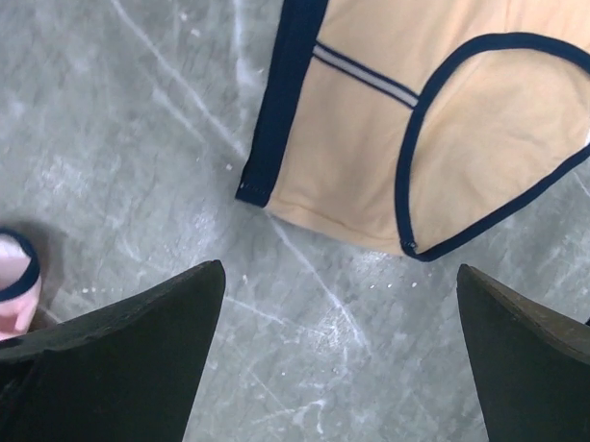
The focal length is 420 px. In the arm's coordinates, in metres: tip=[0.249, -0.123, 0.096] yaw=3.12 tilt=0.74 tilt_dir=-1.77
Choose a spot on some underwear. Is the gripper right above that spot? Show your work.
Underwear: pixel (446, 94)
Going straight down, the gripper lands at: (321, 230)
Offset right in the image ≈ 0.068 m
Offset up in the image ≈ 0.075 m
Image right, in the arm's axes = (cos(yaw), sin(yaw)) = (cos(3.12), sin(3.12)) = (-1.000, 0.022)
Image up, in the arm's axes = (-sin(yaw), cos(yaw)) = (-0.022, -1.000)
Move = offset right × image right + offset up × image up = 0.068 × (-1.000, 0.022) + 0.075 × (-0.022, -1.000) = (-0.070, -0.074) m
Target = tip + move = (0.249, -0.123) + (-0.070, -0.074) = (0.179, -0.197) m
Length of the move = √((-0.070)² + (-0.074)²) = 0.102 m
Lined up (within 0.02 m)? 0.102 ≥ 0.02, so no
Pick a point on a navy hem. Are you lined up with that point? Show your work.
Navy hem: pixel (485, 43)
Going straight down, the gripper lands at: (321, 230)
Offset right in the image ≈ 0.088 m
Offset up in the image ≈ 0.102 m
Image right, in the arm's axes = (cos(yaw), sin(yaw)) = (cos(3.12), sin(3.12)) = (-1.000, 0.022)
Image up, in the arm's axes = (-sin(yaw), cos(yaw)) = (-0.022, -1.000)
Move = offset right × image right + offset up × image up = 0.088 × (-1.000, 0.022) + 0.102 × (-0.022, -1.000) = (-0.090, -0.100) m
Target = tip + move = (0.249, -0.123) + (-0.090, -0.100) = (0.159, -0.223) m
Length of the move = √((-0.090)² + (-0.100)²) = 0.135 m
Lined up (within 0.02 m)? 0.135 ≥ 0.02, so no
